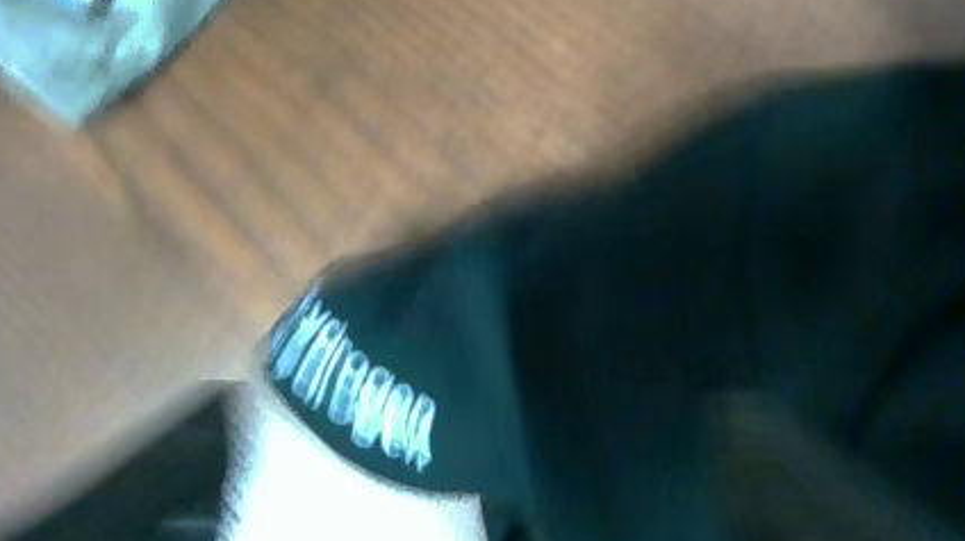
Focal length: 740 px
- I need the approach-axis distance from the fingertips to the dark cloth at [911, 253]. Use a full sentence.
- The remaining forward travel before the fingers are even with the dark cloth at [911, 253] is 0.099 meters.
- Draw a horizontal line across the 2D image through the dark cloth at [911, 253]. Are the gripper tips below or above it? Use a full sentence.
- In the 2D image, the gripper tips are below the dark cloth at [911, 253].
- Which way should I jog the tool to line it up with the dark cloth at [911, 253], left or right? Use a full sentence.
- For alignment with the dark cloth at [911, 253], the direction of travel is right.
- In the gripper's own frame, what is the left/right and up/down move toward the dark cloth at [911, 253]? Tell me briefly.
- Shift 0.114 meters to the right and 0.030 meters down.
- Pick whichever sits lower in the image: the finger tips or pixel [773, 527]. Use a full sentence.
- Pixel [773, 527] is lower in the image.
